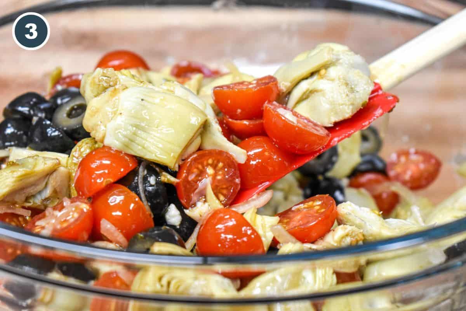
Looking at this photo, is the spot at (37, 110) farther from the camera than the halved cherry tomato at pixel (228, 235)? (yes/no)
Yes

Looking at this photo, is the sliced red onion at pixel (253, 202) farther from the camera than the spot at (43, 250)? (yes/no)
Yes

Looking at this photo, is the spot at (375, 0) farther from the camera than the spot at (95, 174)? (yes/no)
Yes

